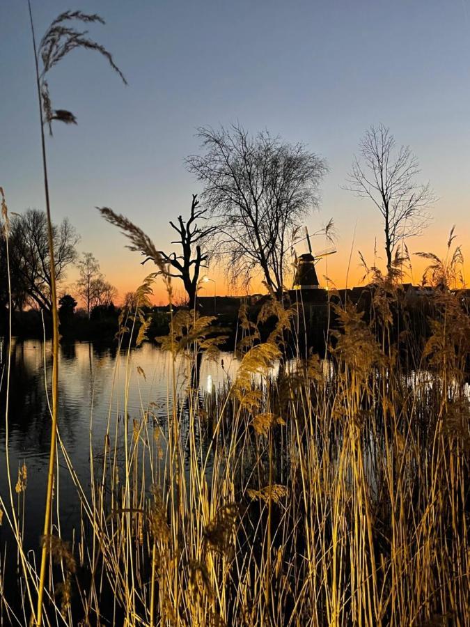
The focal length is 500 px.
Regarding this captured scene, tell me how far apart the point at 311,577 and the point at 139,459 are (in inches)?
161

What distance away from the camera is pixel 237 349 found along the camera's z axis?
2.53 metres

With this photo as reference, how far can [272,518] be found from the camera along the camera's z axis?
3.77 metres

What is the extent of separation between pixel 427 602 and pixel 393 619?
27 centimetres

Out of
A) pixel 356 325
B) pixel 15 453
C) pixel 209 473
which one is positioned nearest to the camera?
pixel 356 325

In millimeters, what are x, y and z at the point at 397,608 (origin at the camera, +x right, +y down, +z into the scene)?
(713, 1296, 2207)

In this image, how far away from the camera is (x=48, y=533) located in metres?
1.01

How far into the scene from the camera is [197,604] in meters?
1.37

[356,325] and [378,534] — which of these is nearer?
[356,325]

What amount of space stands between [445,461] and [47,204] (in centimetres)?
201

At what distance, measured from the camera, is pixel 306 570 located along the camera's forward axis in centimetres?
269

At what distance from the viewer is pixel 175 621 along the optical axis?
4.66ft

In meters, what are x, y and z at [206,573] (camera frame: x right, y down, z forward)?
(-0.06, 0.53, 1.02)

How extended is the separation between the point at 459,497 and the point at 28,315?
3079 cm

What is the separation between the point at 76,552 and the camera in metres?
3.43

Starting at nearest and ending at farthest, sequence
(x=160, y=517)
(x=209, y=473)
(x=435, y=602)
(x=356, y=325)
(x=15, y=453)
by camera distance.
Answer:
(x=160, y=517), (x=356, y=325), (x=435, y=602), (x=209, y=473), (x=15, y=453)

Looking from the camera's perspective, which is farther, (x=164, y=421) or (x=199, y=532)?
(x=164, y=421)

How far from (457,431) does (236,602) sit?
101cm

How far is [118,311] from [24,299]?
24.3 metres

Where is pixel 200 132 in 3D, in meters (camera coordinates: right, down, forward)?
(-1.46, -7.77, 21.52)

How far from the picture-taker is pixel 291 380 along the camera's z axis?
137 cm

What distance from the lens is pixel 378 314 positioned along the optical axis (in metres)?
3.13

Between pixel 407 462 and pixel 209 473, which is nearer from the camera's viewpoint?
pixel 407 462
